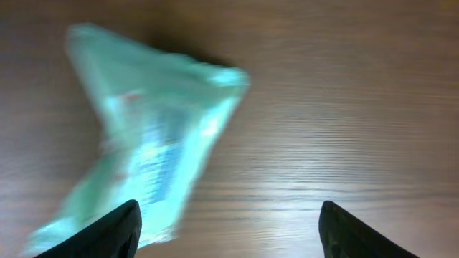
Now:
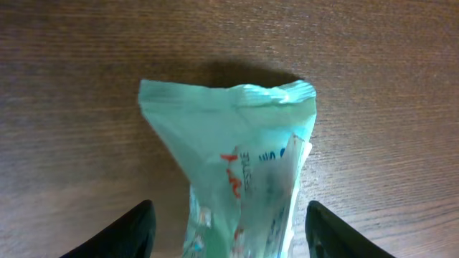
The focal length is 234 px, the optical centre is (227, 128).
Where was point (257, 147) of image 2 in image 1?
[155, 97]
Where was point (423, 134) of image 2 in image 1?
[351, 113]
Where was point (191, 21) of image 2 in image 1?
out of view
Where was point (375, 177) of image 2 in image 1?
[299, 149]
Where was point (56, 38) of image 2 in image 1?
out of view
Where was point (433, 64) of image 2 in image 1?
[358, 44]
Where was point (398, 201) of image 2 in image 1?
[326, 177]
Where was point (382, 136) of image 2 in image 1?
[304, 109]
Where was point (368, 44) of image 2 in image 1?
[282, 18]
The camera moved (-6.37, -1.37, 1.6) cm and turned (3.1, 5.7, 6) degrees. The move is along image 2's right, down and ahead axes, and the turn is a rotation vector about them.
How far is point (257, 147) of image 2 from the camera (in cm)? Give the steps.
Match in image 1: (155, 97)
Lens distortion: small
Corrected for the turn = (155, 97) rotated by (-3.1, -5.7, -6) degrees = (127, 118)
Disparity in x = 127 - 257 = -130 px
Pixels from centre = 127 - 227 = -100 px
Depth = (focal length * move right - pixels from centre * move ahead) / disparity = (234 * (-6.37) - (-100) * 1.6) / (-130) = (-1490.58 - (-160)) / (-130) = -1330.58 / (-130) = 10.2 cm
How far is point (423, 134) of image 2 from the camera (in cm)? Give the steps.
Match in image 1: (351, 113)
Lens distortion: small
Corrected for the turn = (351, 113) rotated by (-3.1, -5.7, -6) degrees = (321, 115)
Disparity in x = 321 - 423 = -102 px
Pixels from centre = 321 - 227 = 94 px
Depth = (focal length * move right - pixels from centre * move ahead) / disparity = (234 * (-6.37) - 94 * 1.6) / (-102) = (-1490.58 - 150.4) / (-102) = -1640.98 / (-102) = 16.1 cm
